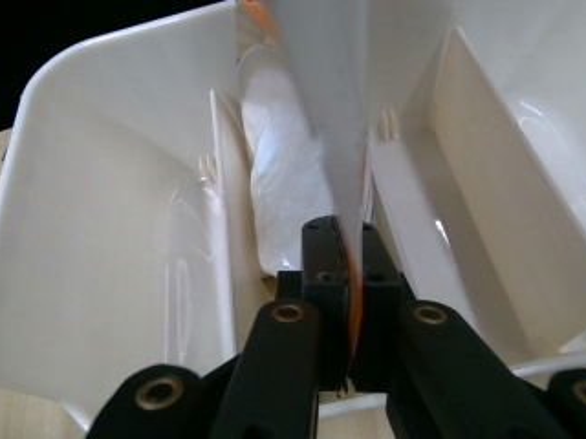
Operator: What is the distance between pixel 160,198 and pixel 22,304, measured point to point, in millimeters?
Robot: 102 millimeters
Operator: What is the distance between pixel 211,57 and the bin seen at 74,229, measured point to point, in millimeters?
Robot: 90 millimeters
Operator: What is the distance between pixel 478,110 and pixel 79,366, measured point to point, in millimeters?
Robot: 181 millimeters
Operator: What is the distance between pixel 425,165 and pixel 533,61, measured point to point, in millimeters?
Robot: 70 millimeters
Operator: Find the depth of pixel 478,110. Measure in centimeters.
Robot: 16.9 centimeters
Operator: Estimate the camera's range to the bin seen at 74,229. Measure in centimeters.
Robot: 14.9 centimeters
